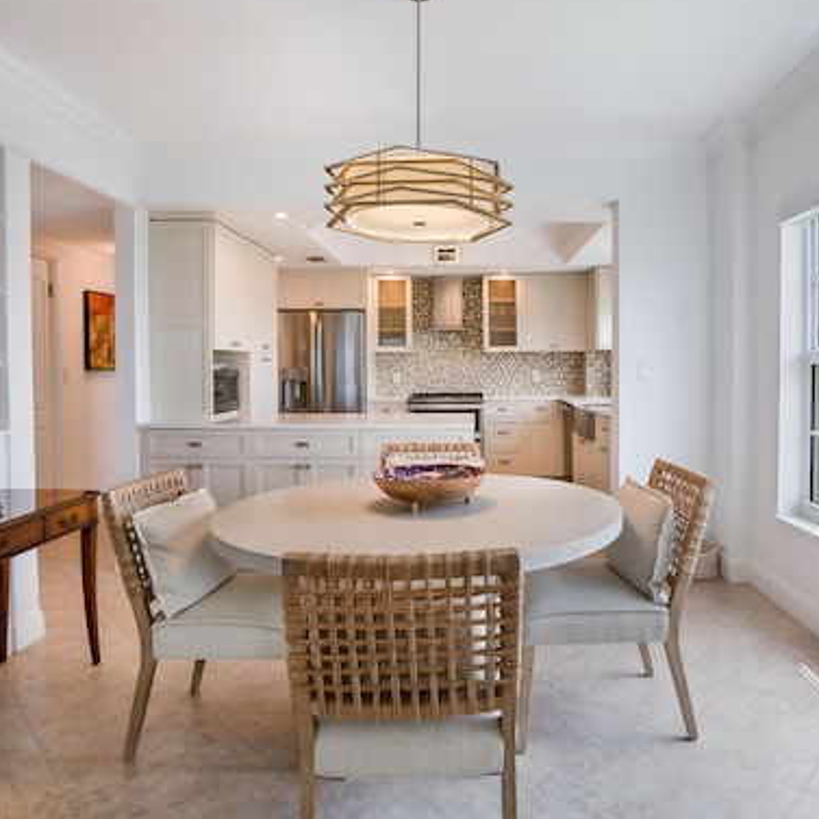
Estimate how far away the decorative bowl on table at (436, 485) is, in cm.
216.2
